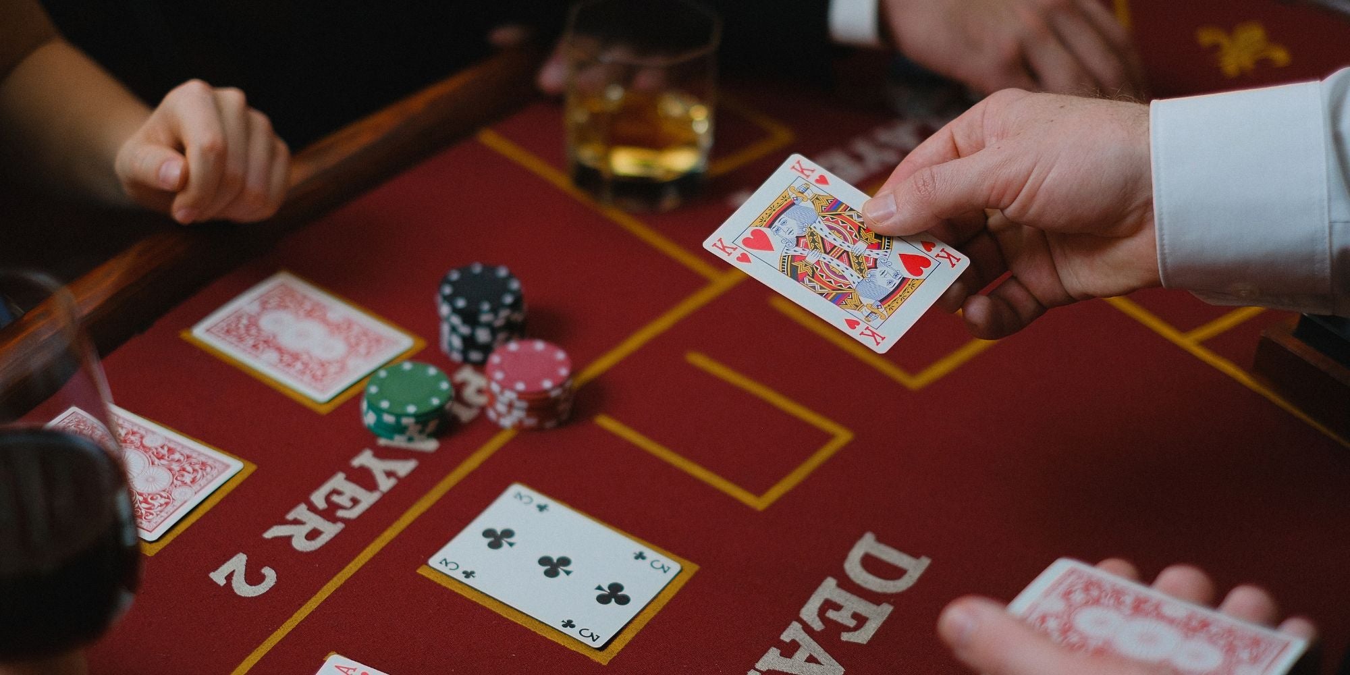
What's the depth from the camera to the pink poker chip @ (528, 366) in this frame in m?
0.769
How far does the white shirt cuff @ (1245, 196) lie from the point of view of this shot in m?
0.727
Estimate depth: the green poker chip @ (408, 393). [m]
0.750
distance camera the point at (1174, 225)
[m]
0.734
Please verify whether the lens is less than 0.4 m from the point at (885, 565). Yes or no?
no
